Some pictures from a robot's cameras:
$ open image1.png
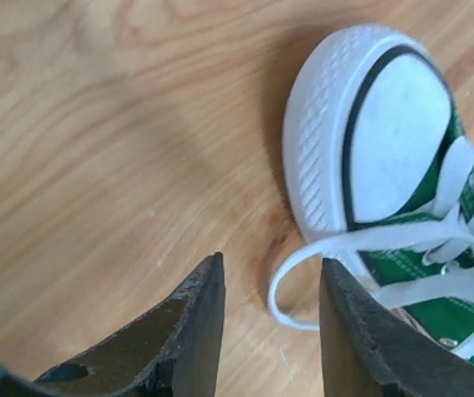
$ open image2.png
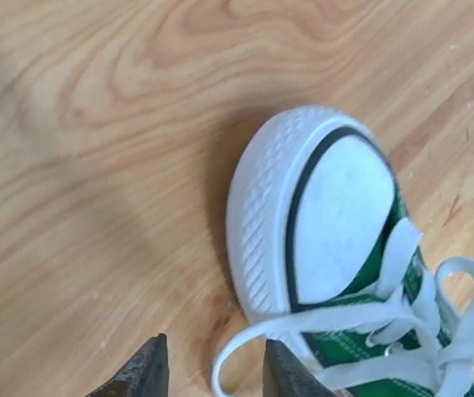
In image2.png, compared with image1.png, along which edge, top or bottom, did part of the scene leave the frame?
bottom
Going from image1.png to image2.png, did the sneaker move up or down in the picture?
down
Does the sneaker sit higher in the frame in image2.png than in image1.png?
no
